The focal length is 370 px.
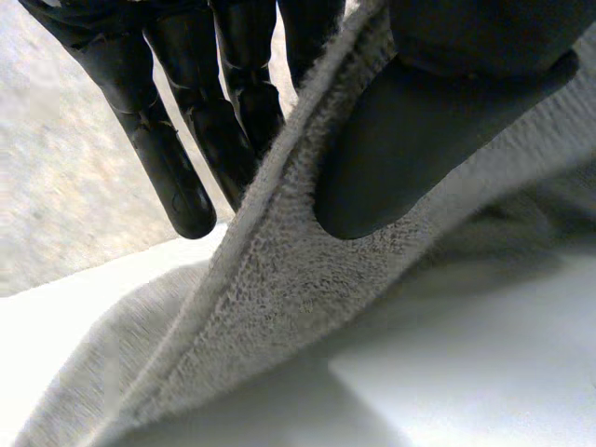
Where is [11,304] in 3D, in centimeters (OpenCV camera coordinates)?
(-37.2, 10.0, 46.9)

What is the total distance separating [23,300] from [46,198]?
14.2 cm

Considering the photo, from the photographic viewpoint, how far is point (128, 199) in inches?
22.21

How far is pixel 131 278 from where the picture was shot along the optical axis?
0.450m

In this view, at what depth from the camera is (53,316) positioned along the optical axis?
380 mm

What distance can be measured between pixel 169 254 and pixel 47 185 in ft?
0.649

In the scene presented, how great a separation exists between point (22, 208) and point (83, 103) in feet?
0.555

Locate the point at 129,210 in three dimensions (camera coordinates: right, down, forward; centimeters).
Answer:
(-26.3, -2.4, 56.7)

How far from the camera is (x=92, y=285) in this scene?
1.497 ft

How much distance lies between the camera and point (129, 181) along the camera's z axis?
56.2cm

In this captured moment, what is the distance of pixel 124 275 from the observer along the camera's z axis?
47.0cm

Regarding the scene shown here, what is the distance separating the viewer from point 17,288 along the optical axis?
1.670ft

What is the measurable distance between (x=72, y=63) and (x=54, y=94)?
51 mm

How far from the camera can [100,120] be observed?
0.535 meters

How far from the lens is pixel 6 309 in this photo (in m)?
0.452

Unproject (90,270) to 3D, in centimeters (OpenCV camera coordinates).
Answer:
(-30.4, 6.4, 53.1)

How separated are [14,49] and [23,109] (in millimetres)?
76

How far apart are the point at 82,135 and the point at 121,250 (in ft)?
0.584
